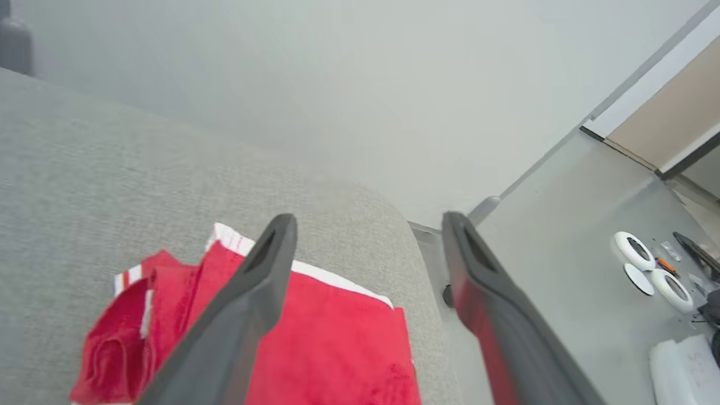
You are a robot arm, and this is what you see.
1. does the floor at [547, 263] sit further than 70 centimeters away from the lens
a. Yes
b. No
a
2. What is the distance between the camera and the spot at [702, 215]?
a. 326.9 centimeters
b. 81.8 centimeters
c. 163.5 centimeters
a
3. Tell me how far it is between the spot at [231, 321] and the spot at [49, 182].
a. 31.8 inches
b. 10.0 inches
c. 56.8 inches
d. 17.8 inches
b
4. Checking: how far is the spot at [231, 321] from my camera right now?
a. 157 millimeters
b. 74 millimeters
b
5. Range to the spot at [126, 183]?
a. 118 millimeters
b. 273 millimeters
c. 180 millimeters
b
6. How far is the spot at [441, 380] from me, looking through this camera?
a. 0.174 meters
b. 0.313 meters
b
